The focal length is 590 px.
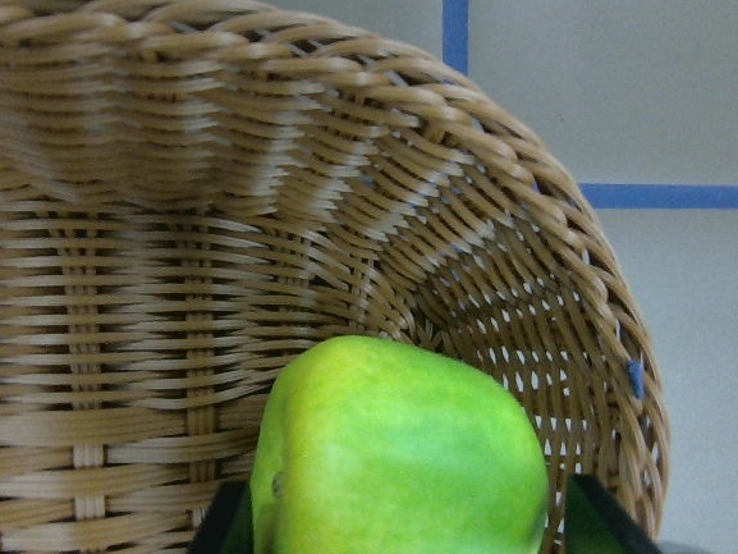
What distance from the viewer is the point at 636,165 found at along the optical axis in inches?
9.84

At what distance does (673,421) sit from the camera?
27.0 cm

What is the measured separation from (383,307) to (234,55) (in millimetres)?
103

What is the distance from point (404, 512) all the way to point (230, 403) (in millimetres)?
78

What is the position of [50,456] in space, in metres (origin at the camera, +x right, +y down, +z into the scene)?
(-0.096, 0.054, 0.177)

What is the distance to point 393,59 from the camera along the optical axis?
0.486 ft

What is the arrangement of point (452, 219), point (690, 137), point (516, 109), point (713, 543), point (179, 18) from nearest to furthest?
point (179, 18) < point (452, 219) < point (516, 109) < point (690, 137) < point (713, 543)

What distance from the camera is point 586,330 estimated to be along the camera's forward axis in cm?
17.7

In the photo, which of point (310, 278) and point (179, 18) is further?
point (310, 278)

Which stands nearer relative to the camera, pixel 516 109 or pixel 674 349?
pixel 516 109

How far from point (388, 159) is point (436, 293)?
5.7cm

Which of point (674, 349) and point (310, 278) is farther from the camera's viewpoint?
point (674, 349)

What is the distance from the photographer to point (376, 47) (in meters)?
0.147

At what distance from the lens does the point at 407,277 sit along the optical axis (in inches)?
8.22

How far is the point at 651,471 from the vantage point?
0.173 m

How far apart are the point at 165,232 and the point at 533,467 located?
0.129 metres

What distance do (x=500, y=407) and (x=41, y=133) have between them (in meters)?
0.139

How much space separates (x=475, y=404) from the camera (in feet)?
0.507

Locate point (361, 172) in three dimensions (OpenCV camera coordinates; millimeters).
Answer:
(-2, -31, 178)

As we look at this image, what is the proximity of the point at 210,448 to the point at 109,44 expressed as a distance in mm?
123

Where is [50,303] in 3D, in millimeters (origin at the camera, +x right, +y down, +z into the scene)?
(-95, 8, 175)

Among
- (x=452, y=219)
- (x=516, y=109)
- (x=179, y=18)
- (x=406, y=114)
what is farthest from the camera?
(x=516, y=109)

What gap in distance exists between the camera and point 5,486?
17.4cm
